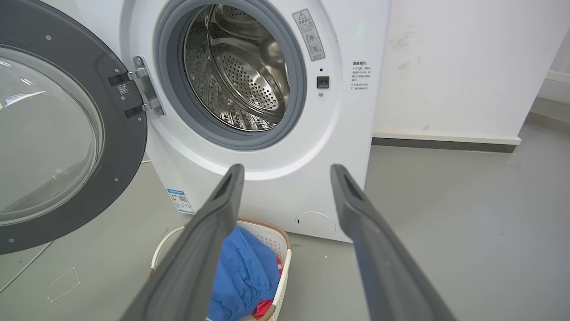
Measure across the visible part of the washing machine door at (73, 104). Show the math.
Physical size ≈ 43.1 cm
Opposite edges: (73, 19), (73, 230)
Apparent size = 230 − 19 = 211 px
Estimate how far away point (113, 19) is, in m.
0.432
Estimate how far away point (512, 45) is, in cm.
72.7
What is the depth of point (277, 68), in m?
0.799
